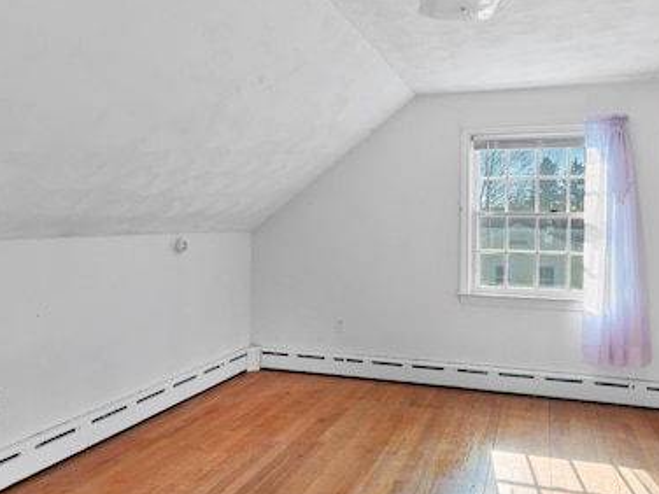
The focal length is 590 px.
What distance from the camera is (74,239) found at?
3273 mm

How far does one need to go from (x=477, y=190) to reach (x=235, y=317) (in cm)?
213

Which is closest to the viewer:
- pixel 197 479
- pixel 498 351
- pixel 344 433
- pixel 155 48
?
pixel 155 48

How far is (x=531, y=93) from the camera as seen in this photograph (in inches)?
157

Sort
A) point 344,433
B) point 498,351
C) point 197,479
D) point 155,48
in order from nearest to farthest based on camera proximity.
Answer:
point 155,48 → point 197,479 → point 344,433 → point 498,351

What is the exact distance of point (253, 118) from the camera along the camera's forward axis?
10.2ft

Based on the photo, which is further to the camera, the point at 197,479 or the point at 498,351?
the point at 498,351

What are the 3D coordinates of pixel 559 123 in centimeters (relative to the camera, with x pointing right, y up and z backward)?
(159, 86, -392)

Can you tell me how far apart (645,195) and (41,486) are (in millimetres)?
3808

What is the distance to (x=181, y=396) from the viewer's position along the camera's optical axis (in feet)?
13.5

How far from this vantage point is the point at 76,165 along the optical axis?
2.61 meters

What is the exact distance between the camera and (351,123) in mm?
3993

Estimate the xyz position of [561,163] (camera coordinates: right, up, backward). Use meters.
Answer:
(1.66, 0.60, -4.06)

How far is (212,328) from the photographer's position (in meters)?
4.47

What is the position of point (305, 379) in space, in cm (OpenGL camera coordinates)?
(-17, -101, -464)

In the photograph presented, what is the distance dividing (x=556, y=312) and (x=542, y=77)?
1601 millimetres

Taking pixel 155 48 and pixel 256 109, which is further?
pixel 256 109

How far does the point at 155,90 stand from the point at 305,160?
179 centimetres

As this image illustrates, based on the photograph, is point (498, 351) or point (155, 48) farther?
point (498, 351)

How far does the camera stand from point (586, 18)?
2637 millimetres

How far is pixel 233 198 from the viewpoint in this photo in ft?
13.2

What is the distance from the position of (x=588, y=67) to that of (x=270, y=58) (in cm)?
199

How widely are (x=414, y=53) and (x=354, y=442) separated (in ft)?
7.29
